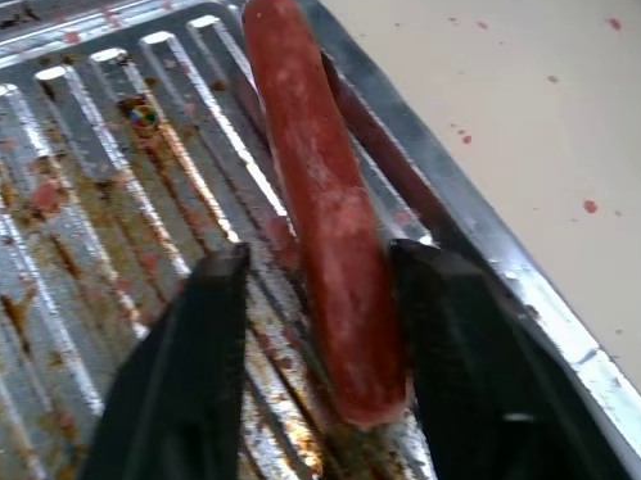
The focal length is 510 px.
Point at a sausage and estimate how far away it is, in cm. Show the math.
Location: (320, 220)
Edge pixels: (290, 215), (369, 196)
Size in the image = √((369 - 290)² + (215 - 196)²) = 81 px
True size ≈ 1.6 cm
Distance from the camera = focal length · true size / size in the image = 510 · 1.6 / 81 = 10.1 cm
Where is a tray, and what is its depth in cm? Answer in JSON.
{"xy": [50, 333], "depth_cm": 9.4}
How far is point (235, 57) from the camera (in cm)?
12.6
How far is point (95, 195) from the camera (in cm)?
10.6
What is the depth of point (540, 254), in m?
0.120
